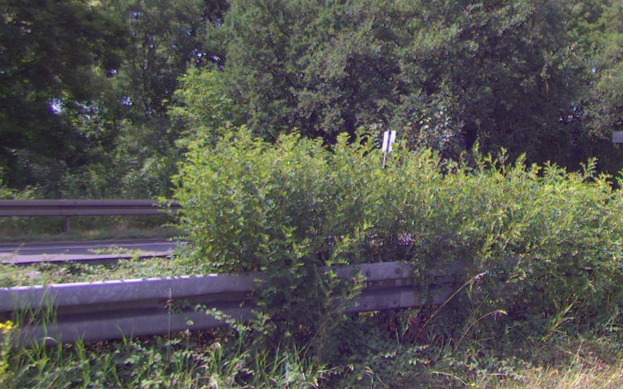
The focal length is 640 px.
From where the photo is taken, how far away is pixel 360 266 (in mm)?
3920

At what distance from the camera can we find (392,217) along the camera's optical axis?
13.8 ft

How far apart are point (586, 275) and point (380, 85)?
18955 millimetres

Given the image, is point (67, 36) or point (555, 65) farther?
point (555, 65)

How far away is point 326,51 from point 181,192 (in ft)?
62.4

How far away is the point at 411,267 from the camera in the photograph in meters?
4.12

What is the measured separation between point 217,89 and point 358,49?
32.4 ft

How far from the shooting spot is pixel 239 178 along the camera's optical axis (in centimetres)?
369

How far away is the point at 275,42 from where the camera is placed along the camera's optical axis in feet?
96.4

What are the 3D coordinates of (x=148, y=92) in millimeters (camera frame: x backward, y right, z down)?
(-40248, -9767, -5988)

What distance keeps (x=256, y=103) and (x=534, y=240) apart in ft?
69.2

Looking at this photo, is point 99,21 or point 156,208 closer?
point 156,208

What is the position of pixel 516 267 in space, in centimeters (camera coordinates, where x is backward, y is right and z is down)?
(-402, 133, 46)

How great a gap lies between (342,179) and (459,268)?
106 centimetres

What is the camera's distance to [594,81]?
27052 millimetres

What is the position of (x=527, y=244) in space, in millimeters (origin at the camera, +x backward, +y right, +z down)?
(-4429, 1556, 347)

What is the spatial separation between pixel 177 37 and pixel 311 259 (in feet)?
128

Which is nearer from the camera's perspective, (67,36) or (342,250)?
(342,250)

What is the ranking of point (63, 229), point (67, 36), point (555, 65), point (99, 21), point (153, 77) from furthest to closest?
point (153, 77) > point (555, 65) > point (99, 21) > point (67, 36) > point (63, 229)

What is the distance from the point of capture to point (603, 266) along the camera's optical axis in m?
4.37

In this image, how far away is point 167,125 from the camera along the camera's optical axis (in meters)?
35.5

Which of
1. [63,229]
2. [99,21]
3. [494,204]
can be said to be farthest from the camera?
[99,21]

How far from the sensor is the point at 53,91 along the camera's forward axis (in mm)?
16693
